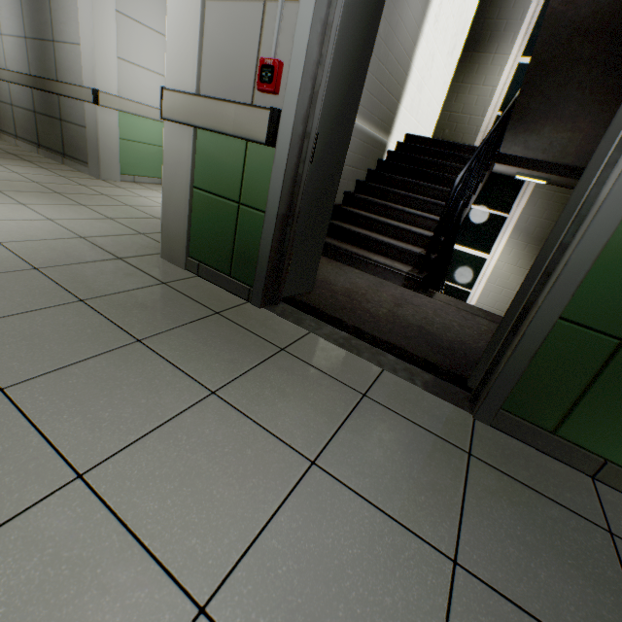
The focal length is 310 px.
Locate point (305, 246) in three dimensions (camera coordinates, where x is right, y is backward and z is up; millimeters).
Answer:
(-39, -2250, 468)

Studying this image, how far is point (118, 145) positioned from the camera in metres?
4.66

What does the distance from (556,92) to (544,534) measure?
14.9 feet

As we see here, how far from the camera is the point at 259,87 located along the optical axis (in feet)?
5.43

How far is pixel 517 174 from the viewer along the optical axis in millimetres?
5320

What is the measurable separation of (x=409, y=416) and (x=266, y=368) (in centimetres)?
71

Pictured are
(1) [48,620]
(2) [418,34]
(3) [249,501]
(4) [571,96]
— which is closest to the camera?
(1) [48,620]

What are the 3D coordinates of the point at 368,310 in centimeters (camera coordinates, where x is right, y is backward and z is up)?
(46, -250, 0)

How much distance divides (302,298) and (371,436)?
1310 millimetres

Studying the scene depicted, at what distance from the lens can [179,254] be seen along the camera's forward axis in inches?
92.7

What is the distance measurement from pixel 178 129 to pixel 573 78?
13.5 feet

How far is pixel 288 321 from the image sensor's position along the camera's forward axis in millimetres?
2023

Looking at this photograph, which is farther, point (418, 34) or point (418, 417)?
point (418, 34)

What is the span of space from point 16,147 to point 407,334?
738 cm

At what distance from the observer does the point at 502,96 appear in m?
6.04

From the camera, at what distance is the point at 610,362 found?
4.09 ft

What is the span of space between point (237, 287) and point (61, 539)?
1.58m

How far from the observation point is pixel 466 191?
382cm

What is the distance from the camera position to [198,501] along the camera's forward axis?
0.90 metres

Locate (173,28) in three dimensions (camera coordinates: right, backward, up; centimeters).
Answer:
(-82, -185, 168)

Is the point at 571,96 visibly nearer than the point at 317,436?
No

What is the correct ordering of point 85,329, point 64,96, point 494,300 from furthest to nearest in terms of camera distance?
point 494,300 > point 64,96 > point 85,329

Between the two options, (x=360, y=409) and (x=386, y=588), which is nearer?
(x=386, y=588)
